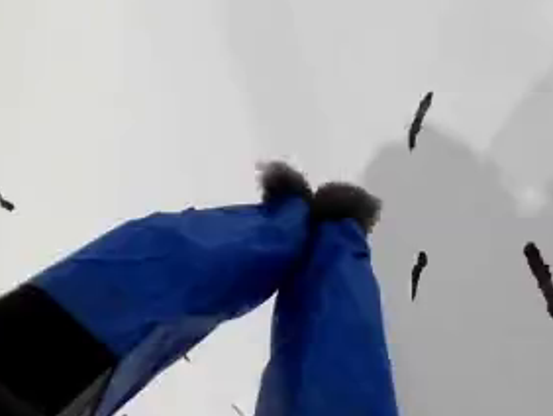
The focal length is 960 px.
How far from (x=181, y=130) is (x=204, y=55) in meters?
0.017

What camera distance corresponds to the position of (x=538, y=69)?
162 millimetres

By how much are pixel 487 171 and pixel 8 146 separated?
14.5cm

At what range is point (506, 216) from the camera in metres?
0.167

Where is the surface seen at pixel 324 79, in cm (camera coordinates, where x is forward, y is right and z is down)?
(18.9, 0.9, -2.5)

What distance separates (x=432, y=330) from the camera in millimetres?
177

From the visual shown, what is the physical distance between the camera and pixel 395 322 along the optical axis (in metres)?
0.181

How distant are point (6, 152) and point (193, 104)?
0.075 meters

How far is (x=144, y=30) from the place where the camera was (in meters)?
0.223

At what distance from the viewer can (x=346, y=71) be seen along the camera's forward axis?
0.186 meters

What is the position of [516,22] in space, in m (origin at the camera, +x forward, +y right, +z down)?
(0.164, 0.040, -0.031)

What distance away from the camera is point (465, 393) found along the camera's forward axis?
0.173m

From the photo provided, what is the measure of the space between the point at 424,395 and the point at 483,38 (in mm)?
66

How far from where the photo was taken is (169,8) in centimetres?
21.7

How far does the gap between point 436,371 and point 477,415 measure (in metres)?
0.011

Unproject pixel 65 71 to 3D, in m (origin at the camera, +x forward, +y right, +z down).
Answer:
(0.245, -0.053, -0.034)

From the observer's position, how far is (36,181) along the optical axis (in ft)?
0.837

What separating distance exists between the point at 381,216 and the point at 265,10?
5.0 cm
